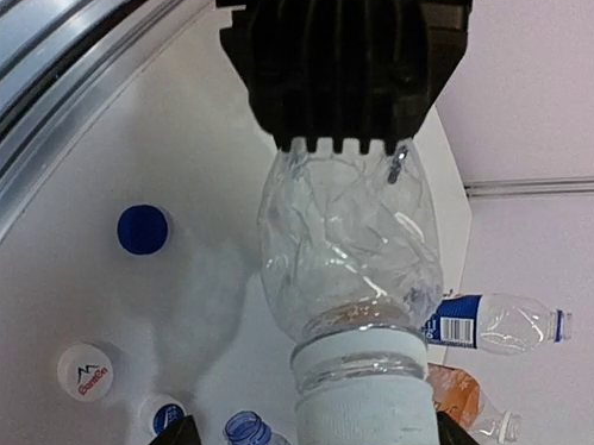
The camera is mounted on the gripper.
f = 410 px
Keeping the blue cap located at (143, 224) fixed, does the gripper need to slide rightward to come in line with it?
no
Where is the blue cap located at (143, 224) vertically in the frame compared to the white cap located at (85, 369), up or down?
up
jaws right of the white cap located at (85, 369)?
yes
